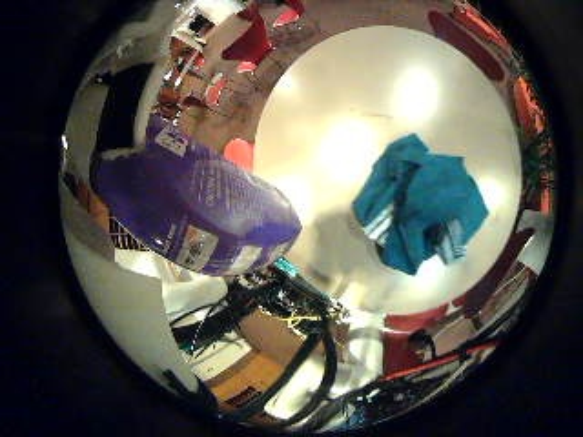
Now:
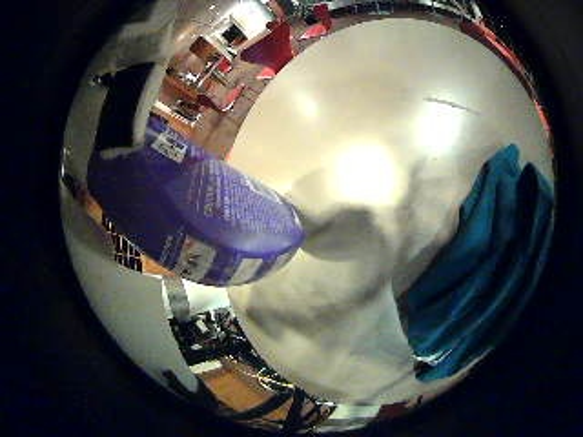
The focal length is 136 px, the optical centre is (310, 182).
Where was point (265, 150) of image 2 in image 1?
[281, 148]
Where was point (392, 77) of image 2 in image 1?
[347, 100]
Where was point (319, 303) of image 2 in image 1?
[321, 214]
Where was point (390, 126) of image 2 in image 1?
[343, 133]
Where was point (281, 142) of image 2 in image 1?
[290, 144]
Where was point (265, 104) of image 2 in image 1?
[271, 117]
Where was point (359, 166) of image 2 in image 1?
[329, 154]
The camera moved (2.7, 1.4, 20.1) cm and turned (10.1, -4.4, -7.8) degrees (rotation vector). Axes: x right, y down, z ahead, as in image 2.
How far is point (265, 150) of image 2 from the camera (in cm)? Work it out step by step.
Match in image 1: (281, 148)
Lens distortion: small
Without the rotation = (281, 148) rotated by (-10.1, 4.4, 7.8) degrees = (296, 170)
Disparity in x = 296 - 265 = 31 px
Pixels from centre = 296 - 310 = -14 px
Depth = (focal length × move right - pixels from centre × move ahead) / disparity = (136 × 2.7 - (-14) × 20.1) / 31 = (367.2 - (-281.4)) / 31 = 648.6 / 31 = 20.9 cm
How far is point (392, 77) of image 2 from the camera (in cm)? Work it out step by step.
Match in image 1: (347, 100)
Lens distortion: too large to triangulate
Estimated depth ≈ 15.5 cm
